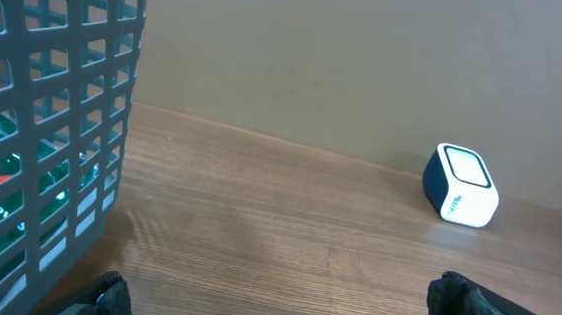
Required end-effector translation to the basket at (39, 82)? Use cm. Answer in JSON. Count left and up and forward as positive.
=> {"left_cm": 12.2, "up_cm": 4.3, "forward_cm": 9.3}
